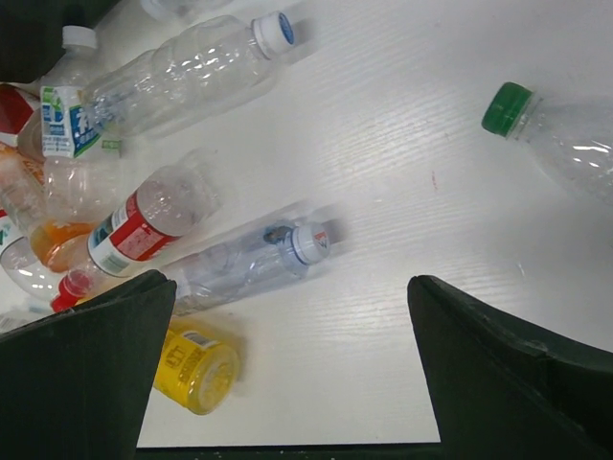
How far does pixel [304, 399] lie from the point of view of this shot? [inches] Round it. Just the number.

16

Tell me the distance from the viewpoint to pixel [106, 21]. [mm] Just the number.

434

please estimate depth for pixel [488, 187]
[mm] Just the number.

305

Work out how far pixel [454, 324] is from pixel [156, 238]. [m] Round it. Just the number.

0.33

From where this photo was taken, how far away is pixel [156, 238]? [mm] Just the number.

382

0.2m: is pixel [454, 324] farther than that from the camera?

no

